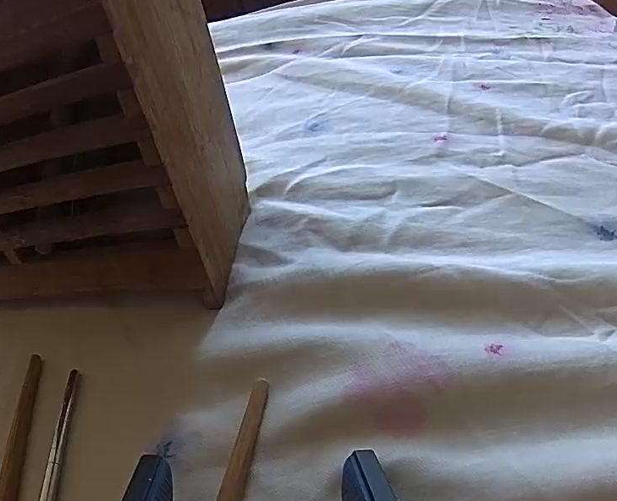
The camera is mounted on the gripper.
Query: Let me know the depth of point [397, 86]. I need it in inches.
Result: 10.7 in
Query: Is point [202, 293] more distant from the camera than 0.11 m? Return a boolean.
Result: true
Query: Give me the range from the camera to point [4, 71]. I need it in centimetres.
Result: 11.7 cm
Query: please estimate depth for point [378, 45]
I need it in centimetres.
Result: 32.3 cm
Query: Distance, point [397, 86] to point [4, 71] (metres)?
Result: 0.204 m
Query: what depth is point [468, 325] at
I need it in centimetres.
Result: 14.8 cm
